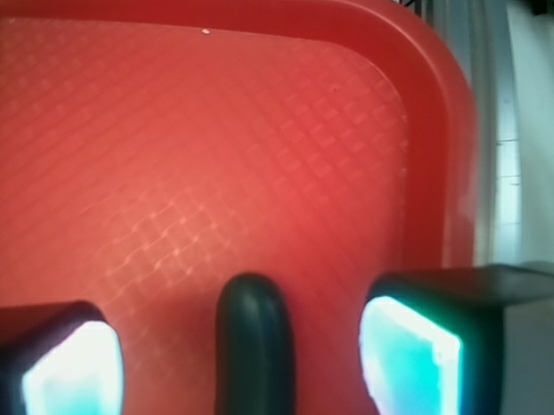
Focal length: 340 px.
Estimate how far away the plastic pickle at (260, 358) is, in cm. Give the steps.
Actual span ~ 2.3 cm
Opposite edges: (217, 358), (293, 358)
Span in pixels = 293 - 217 = 76 px
Distance = focal length * actual span / span in pixels = 340 * 2.3 / 76 = 10.3 cm
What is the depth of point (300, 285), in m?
0.120
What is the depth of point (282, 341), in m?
0.097
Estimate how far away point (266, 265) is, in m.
0.121
